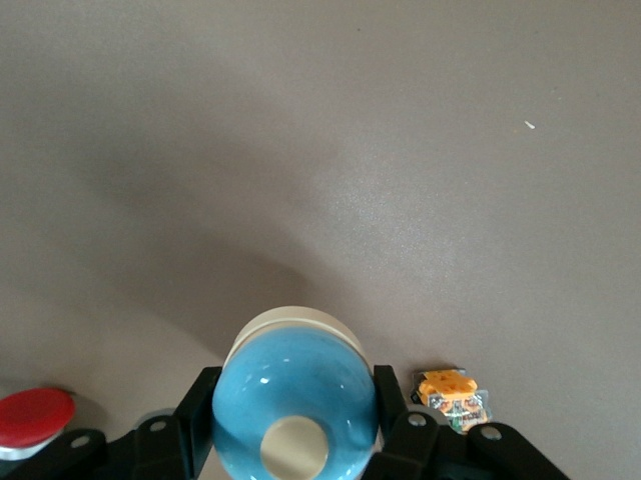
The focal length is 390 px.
At what distance from the camera does the spot at (243, 337) appear?

around 15.3cm

Range to the spot at (306, 318)?

around 15.1cm

depth of the blue dome-shaped bell located at (291, 391)

around 12.5cm

What distance separates the spot at (118, 92) from the camera?

around 18.9cm

Which is nearer to us in this shot, the spot at (206, 395) or the spot at (604, 129)?

the spot at (206, 395)

Tell me how far it is between the spot at (306, 318) and the blue dome-shaped bell located at (291, 391).

around 3.2cm

The spot at (52, 106) vs the spot at (440, 349): is the first one nearer the camera? Yes or no?

yes

